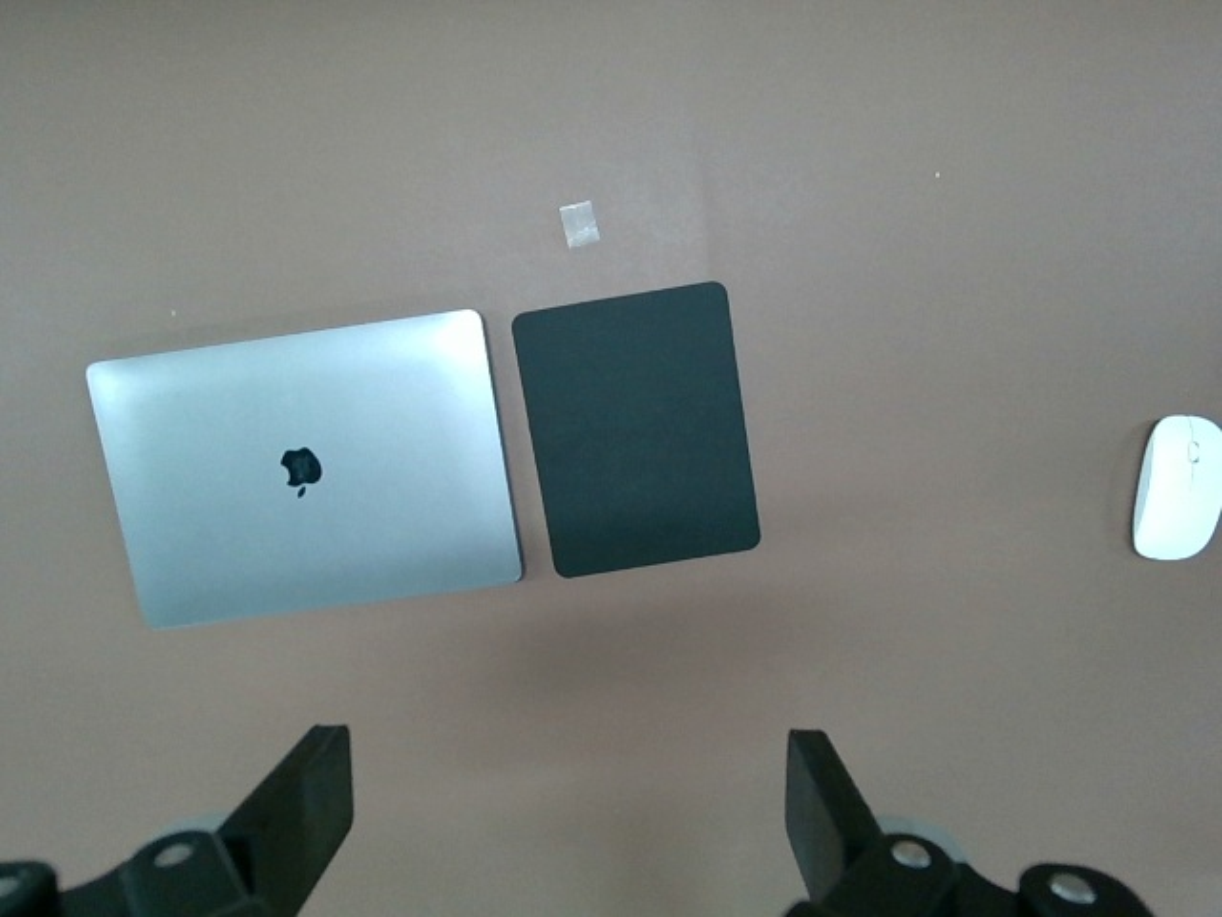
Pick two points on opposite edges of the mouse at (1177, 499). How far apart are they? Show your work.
Actual size ≈ 11.2 cm
Edges: (1177, 415), (1177, 558)
Size in the image = 558 - 415 = 143 px
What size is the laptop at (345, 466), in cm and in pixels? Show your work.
Actual size ≈ 30.5 cm
Edges: (115, 499), (501, 445)
Size in the image = sqrt((501 - 115)^2 + (499 - 445)^2) = 390 px
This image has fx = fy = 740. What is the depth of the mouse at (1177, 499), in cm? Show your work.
Distance = focal length * actual size / size in the image = 740 * 11.2 / 143 = 58.0 cm
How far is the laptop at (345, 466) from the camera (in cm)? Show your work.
Distance = focal length * actual size / size in the image = 740 * 30.5 / 390 = 57.9 cm
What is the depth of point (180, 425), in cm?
56.1
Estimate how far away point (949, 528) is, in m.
0.58
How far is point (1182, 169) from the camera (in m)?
0.54
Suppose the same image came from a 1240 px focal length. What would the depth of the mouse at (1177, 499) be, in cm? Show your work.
Distance = focal length * actual size / size in the image = 1240 * 11.2 / 143 = 97.1 cm
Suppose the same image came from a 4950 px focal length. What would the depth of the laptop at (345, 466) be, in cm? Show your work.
Distance = focal length * actual size / size in the image = 4950 * 30.5 / 390 = 387.1 cm
